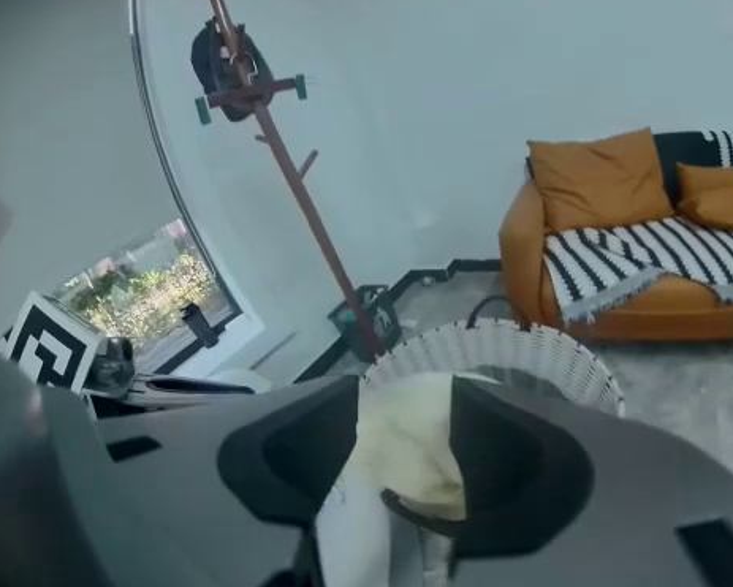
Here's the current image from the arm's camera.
At which pixel can you see the round white woven basket, and how far away, in cm?

(524, 355), 42.5 centimeters

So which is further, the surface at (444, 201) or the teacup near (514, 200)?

Can't see any teacup.

